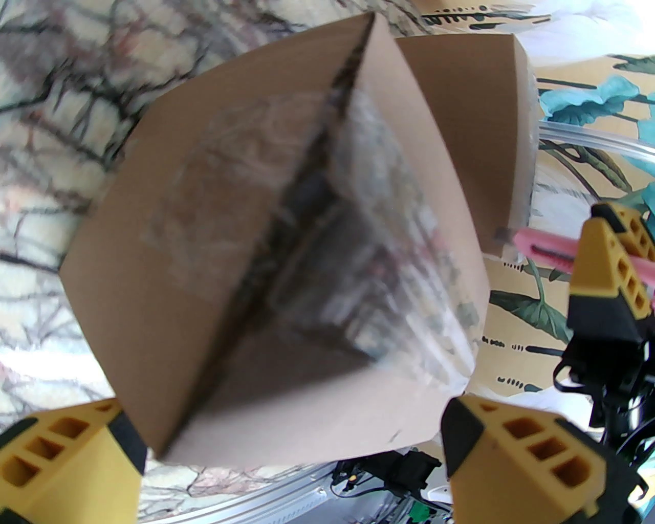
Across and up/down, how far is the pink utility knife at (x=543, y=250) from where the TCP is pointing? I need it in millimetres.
162 right, 6 up
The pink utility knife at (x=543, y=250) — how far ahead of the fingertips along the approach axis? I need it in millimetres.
84
